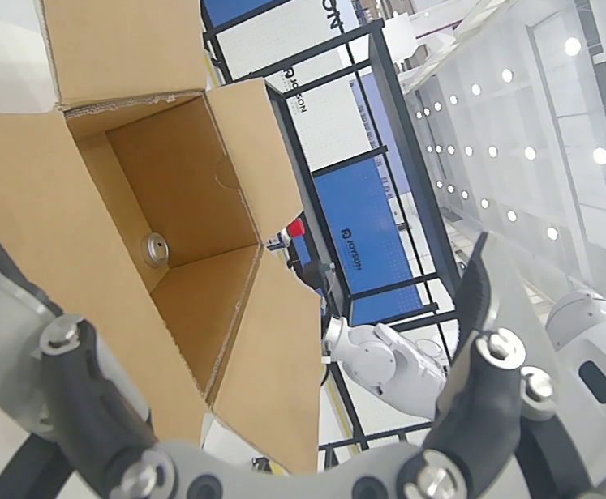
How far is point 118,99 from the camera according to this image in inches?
10.74

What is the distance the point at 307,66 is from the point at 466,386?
321.5 centimetres

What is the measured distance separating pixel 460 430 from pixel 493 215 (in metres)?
6.749

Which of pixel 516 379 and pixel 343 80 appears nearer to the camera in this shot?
pixel 516 379

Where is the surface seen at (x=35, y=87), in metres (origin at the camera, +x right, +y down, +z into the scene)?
(-0.307, -0.185, 0.414)

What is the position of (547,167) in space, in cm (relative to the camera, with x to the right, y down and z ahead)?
(322.0, -107.6, 503.5)

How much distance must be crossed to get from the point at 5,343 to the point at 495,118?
6.437 m

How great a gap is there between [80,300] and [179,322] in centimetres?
22.3

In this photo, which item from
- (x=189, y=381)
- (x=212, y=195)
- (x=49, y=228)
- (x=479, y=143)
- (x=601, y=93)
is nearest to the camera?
(x=49, y=228)

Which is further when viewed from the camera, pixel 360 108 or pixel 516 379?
pixel 360 108

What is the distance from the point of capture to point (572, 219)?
4909 millimetres

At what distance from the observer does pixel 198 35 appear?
0.429 meters

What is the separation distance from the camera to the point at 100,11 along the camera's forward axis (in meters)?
0.238

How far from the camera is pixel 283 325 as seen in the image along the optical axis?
0.473 m

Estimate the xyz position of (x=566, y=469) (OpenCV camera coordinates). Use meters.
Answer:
(0.050, 0.042, 0.075)

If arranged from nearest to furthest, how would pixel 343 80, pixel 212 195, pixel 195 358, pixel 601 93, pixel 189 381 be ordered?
pixel 189 381, pixel 195 358, pixel 212 195, pixel 343 80, pixel 601 93

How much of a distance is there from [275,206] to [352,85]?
2818mm

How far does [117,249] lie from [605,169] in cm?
548.0

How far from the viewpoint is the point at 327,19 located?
2797 millimetres

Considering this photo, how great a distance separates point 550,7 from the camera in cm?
409.0

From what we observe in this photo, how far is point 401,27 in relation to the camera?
4.841 metres

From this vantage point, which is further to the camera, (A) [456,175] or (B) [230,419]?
(A) [456,175]

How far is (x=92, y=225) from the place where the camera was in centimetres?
23.4
